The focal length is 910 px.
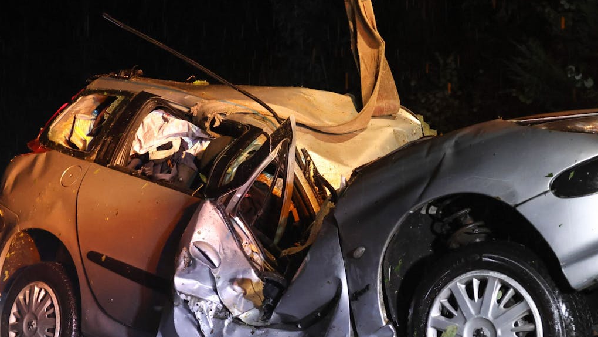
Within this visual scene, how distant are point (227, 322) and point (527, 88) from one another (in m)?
6.31

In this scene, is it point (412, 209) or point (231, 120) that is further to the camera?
point (231, 120)

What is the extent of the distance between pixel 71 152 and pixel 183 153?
0.79 m

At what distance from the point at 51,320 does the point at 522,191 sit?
10.5ft

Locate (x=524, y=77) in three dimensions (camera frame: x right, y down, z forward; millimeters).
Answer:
(2438, -989, 9704)

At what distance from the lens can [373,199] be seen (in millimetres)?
3911

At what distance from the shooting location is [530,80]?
9598 mm

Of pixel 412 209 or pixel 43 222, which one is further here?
pixel 43 222

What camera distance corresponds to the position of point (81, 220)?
17.4ft

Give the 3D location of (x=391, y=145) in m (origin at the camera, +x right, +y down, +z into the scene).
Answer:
(0.59, -0.14, 5.79)

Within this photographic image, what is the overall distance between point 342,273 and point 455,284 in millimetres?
553

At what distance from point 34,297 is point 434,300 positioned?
292 centimetres

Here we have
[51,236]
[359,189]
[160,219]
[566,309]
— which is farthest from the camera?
[51,236]

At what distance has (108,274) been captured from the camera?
5072 mm

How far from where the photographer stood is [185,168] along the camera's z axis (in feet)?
17.3

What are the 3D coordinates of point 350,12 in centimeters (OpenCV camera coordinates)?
(33, -99, 575)

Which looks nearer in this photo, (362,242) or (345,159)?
(362,242)

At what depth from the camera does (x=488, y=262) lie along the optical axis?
3.48 meters

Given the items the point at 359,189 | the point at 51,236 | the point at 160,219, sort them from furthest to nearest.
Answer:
the point at 51,236 > the point at 160,219 > the point at 359,189

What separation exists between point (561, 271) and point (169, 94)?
9.50ft

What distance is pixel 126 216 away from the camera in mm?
5030

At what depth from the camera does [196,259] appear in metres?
4.36

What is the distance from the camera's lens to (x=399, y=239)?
12.8 feet
